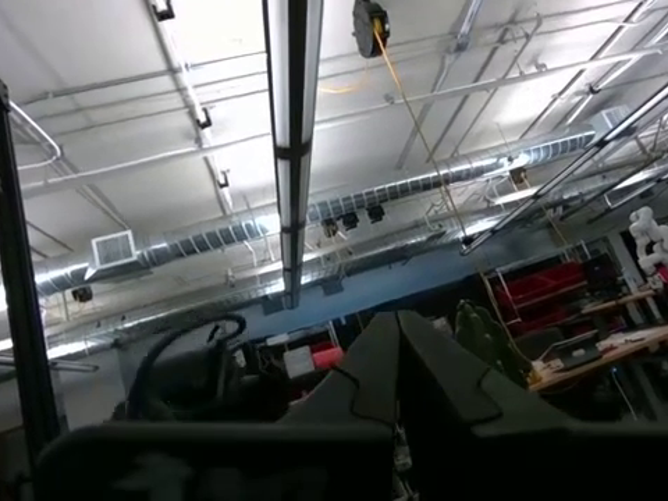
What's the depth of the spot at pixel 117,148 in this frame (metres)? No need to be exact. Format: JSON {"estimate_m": 3.0}
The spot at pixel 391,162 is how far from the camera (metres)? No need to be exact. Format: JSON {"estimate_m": 4.1}
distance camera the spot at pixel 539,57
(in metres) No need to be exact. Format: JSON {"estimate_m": 3.3}
